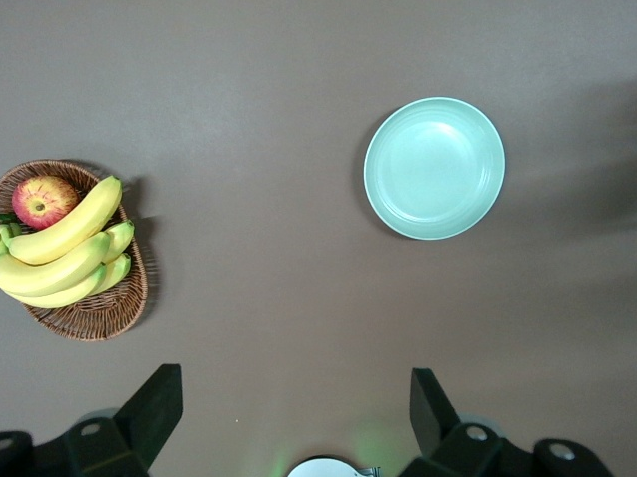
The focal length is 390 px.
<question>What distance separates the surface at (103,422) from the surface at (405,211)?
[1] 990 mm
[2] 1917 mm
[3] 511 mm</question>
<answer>[3] 511 mm</answer>
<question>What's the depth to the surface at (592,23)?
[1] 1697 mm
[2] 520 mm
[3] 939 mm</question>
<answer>[2] 520 mm</answer>
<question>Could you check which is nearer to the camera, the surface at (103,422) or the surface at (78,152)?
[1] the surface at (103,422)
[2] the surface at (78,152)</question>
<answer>[1] the surface at (103,422)</answer>
